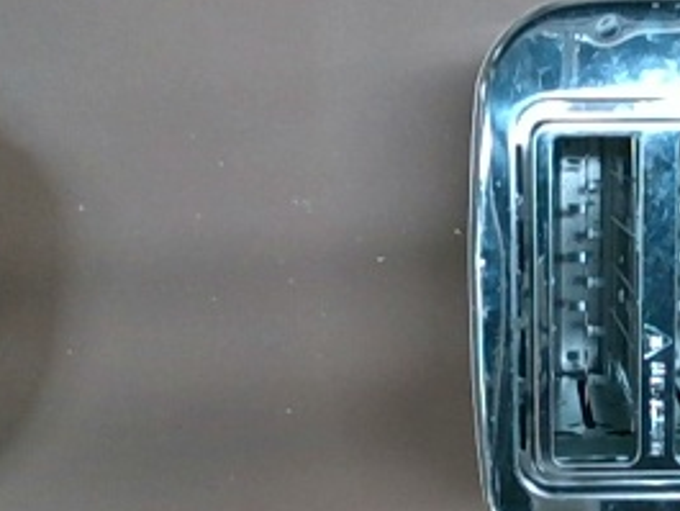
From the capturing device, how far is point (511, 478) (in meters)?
0.418

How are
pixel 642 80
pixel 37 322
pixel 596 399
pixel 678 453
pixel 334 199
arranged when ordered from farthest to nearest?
pixel 37 322, pixel 334 199, pixel 596 399, pixel 678 453, pixel 642 80

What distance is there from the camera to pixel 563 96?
38.9 centimetres

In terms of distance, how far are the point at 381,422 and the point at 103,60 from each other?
0.268 meters

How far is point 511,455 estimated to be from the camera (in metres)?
0.417

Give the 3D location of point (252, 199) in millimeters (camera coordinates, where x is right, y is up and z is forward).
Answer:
(-49, 33, 606)

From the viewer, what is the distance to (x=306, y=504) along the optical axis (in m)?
0.622

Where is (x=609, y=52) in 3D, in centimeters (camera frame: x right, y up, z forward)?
(10.7, 8.1, 38.4)

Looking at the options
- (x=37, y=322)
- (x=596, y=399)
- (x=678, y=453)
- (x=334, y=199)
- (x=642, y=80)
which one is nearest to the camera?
(x=642, y=80)

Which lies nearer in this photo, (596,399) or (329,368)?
(596,399)

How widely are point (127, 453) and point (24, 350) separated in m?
0.088

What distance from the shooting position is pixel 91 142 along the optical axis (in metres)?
0.622

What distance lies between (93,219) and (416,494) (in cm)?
25.5

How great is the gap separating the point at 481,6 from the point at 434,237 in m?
0.136

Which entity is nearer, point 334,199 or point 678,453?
point 678,453

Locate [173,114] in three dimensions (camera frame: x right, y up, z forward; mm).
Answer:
(-95, 82, 610)

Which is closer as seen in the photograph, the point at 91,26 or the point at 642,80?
the point at 642,80

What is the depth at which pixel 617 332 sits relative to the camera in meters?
0.496

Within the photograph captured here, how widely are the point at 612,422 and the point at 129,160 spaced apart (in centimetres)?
32.6

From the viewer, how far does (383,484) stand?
61.1cm

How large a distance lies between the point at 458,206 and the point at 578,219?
100mm

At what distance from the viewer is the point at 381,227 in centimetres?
59.3

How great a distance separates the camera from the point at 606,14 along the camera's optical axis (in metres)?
0.385
